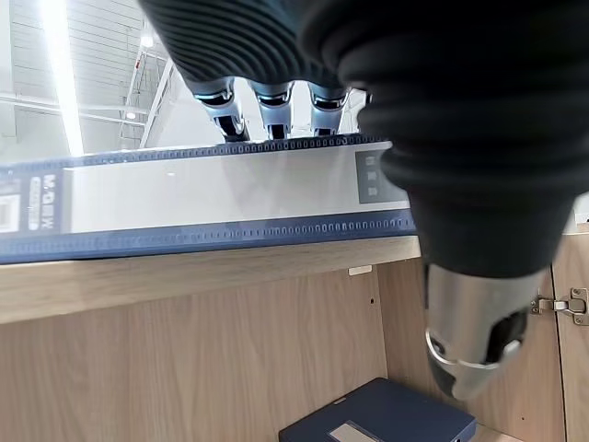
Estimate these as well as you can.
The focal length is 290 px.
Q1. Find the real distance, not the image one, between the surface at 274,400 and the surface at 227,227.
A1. ~36.2 cm.

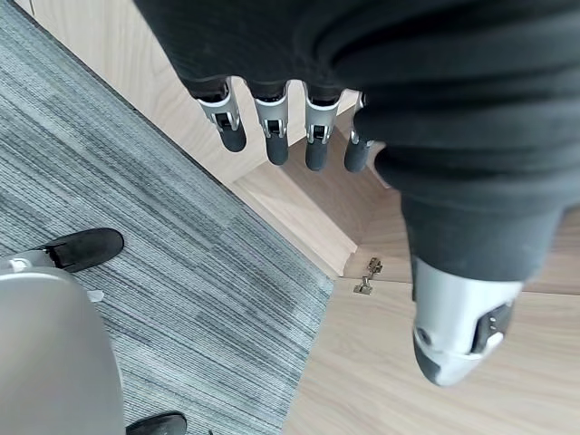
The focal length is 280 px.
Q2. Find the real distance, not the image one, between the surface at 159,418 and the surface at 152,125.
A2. ~59.3 cm.

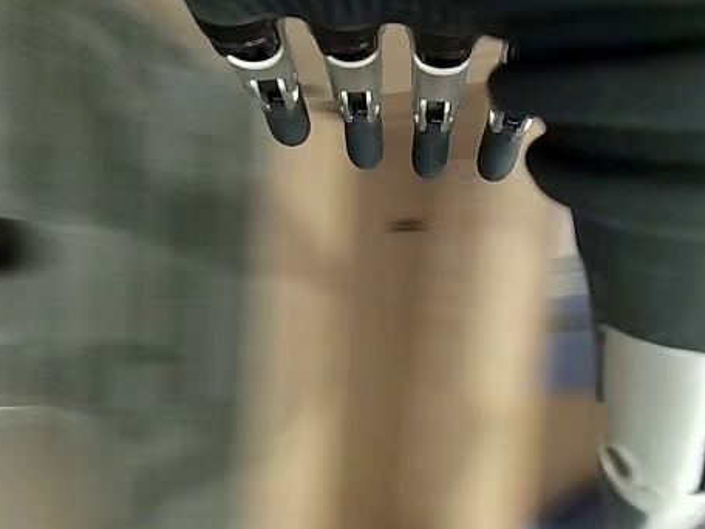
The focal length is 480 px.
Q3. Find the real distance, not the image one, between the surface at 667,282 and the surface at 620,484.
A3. ~4.0 cm.

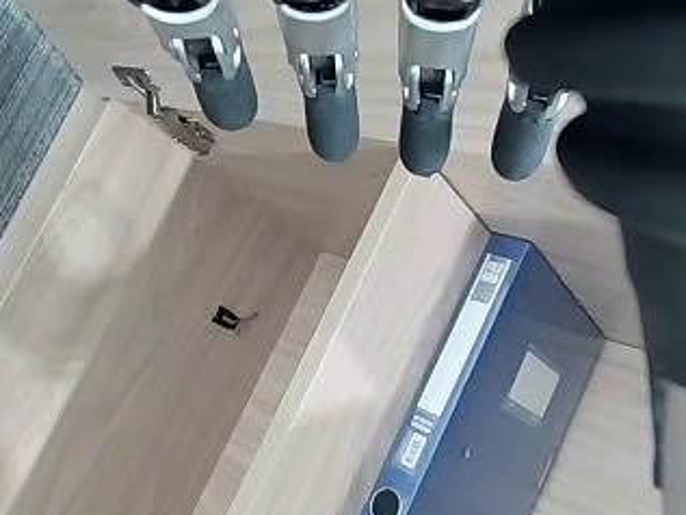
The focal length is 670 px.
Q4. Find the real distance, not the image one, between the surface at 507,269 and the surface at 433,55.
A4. ~36.5 cm.

